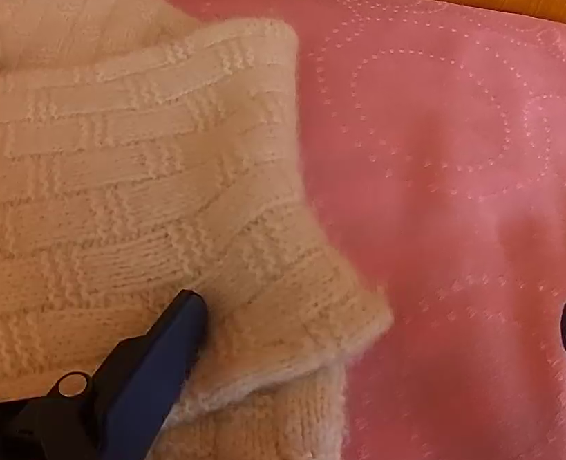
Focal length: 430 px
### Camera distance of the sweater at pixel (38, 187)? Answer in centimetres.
12.6 centimetres from the camera.

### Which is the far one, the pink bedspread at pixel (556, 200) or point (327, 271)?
The pink bedspread at pixel (556, 200) lies farther out.

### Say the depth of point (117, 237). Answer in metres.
It's about 0.123 metres away.

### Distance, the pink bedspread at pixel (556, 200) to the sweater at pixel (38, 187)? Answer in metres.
Around 0.222 metres, point to point.

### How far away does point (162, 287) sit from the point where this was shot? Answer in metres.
Somewhere near 0.117 metres.

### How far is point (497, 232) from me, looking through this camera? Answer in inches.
Its depth is about 6.2 inches.

